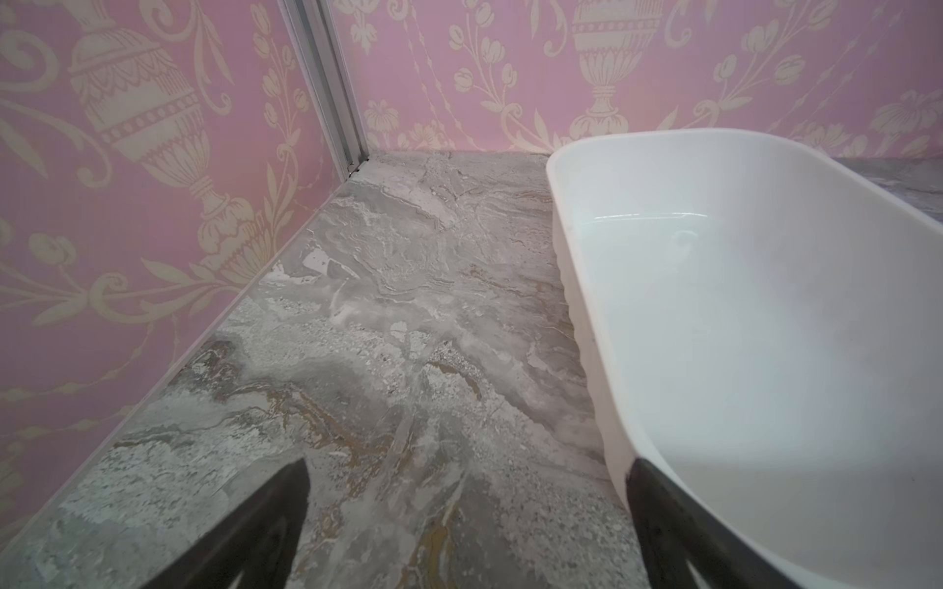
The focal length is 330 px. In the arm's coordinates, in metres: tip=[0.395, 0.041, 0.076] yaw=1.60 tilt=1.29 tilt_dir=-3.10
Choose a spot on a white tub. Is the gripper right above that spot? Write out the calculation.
White tub: pixel (751, 275)
Going straight down, the gripper lands at: (475, 541)
Gap right in the picture ≈ 0.191 m
Gap up in the picture ≈ 0.131 m
Picture right, in the arm's axes = (cos(yaw), sin(yaw)) = (cos(1.60), sin(1.60)) = (-0.029, 1.000)
Picture up, in the arm's axes = (-sin(yaw), cos(yaw)) = (-1.000, -0.029)
Move = gap right × picture right + gap up × picture up = 0.191 × (-0.029, 1.000) + 0.131 × (-1.000, -0.029) = (-0.137, 0.187) m
New position = tip + move = (0.395, 0.041) + (-0.137, 0.187) = (0.258, 0.228) m
Length of the move = √((-0.137)² + 0.187²) = 0.232 m
Lined up (within 0.02 m)? 0.232 ≥ 0.02, so no
